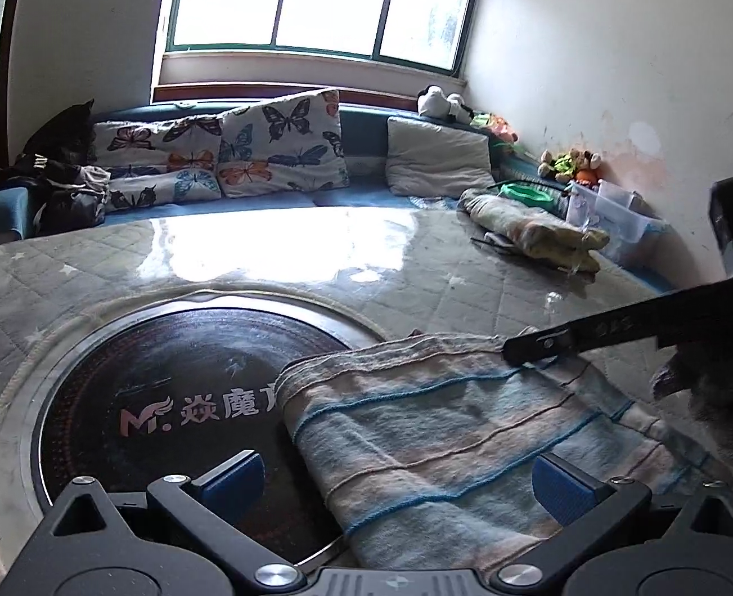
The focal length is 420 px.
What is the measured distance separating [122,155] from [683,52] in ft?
8.21

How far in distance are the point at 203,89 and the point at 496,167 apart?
1675 millimetres

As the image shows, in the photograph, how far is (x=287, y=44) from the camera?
2.37m

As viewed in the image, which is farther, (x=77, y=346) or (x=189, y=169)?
(x=189, y=169)

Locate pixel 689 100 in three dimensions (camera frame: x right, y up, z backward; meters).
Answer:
(1.401, 0.963, -1.306)

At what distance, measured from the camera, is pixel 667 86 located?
1397mm

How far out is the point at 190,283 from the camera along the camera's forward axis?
0.36 m

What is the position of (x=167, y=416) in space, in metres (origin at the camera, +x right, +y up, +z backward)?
(-0.124, -0.068, -0.230)

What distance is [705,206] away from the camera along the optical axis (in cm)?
132.8

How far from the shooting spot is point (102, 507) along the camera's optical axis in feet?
0.23

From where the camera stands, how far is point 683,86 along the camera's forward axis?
1.32 metres

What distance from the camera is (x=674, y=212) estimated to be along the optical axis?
148.3 cm

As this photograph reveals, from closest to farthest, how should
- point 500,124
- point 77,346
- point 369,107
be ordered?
point 77,346 < point 369,107 < point 500,124

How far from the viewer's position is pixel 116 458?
195mm

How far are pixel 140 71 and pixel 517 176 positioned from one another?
2014 millimetres

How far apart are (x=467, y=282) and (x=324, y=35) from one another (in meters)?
2.69

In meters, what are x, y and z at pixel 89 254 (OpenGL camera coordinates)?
(-0.308, 0.059, -0.392)

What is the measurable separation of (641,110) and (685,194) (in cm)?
48.7

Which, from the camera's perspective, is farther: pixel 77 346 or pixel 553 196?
pixel 553 196

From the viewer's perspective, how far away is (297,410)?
8.44 inches

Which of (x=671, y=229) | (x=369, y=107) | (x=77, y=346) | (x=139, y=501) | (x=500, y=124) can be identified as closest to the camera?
(x=139, y=501)

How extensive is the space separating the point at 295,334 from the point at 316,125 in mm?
1698

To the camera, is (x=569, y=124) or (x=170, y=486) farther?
(x=569, y=124)
